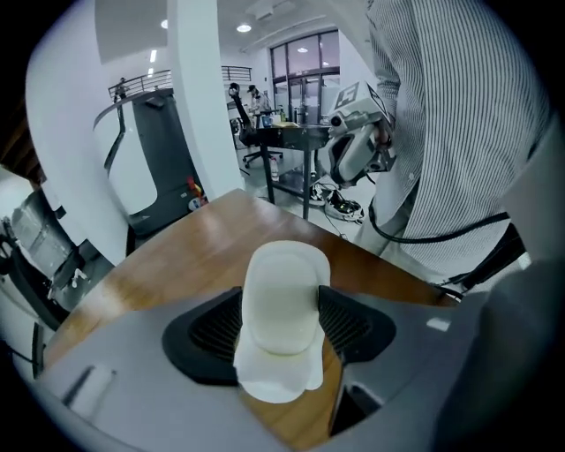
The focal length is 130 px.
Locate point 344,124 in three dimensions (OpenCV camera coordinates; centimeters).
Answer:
(10.5, -16.8, 18.0)

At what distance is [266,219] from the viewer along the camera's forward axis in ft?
0.95

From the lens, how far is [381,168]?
19.5 centimetres

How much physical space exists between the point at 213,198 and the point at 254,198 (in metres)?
0.60

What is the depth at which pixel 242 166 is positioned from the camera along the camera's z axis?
7.340 ft

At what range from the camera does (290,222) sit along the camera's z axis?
276mm

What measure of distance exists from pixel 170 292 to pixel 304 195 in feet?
3.46

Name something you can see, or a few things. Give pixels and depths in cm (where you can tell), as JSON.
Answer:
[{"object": "brown wooden table", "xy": [177, 256], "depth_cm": 22.4}, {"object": "white sheet", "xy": [278, 380]}, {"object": "white pillar", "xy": [199, 97]}]

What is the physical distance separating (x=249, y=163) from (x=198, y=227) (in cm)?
233.4

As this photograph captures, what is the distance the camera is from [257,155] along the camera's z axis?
2318 mm

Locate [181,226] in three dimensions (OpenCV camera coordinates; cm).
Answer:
(-25.9, 0.5, 29.6)

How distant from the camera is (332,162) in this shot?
172 millimetres

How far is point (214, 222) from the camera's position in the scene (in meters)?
0.30

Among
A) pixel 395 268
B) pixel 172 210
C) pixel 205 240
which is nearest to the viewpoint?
pixel 395 268

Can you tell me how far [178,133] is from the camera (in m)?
0.73

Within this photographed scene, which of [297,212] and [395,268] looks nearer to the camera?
[395,268]

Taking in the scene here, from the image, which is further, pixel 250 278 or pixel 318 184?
pixel 318 184
